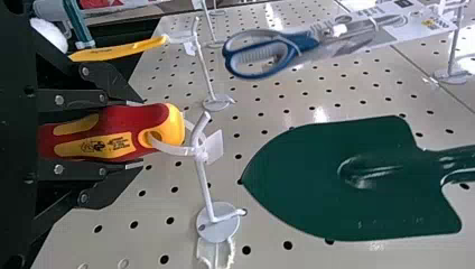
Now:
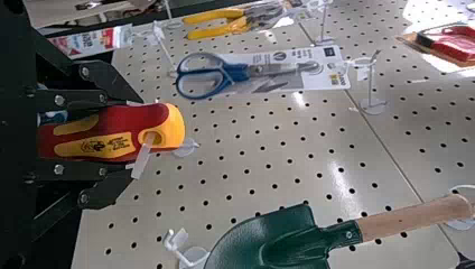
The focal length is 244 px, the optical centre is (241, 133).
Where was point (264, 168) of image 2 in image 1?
hidden
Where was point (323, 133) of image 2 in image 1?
[389, 99]
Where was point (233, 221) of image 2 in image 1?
hidden
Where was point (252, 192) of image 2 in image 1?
hidden
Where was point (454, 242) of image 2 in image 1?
out of view
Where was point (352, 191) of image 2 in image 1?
hidden
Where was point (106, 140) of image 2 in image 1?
moved
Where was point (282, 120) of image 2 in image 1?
[336, 85]
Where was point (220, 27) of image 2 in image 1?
out of view
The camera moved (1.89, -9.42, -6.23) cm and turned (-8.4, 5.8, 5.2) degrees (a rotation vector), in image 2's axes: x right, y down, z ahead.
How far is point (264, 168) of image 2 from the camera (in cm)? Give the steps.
In image 1: hidden, so can't triangulate
Estimated depth ≈ 31.9 cm
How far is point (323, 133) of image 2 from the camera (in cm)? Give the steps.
In image 1: (389, 99)
Lens distortion: small
With the camera's turn undone = (389, 99) rotated by (8.4, -5.8, -5.2) degrees = (356, 52)
Disparity in y = 52 - 133 = -81 px
Pixels from centre = 52 - 133 = -81 px
Depth = (focal length * move down - pixels from centre * move ahead) / disparity = (244 * (-9.42) - (-81) * (-6.23)) / (-81) = (-2298.48 - 504.63) / (-81) = -2803.11 / (-81) = 34.6 cm
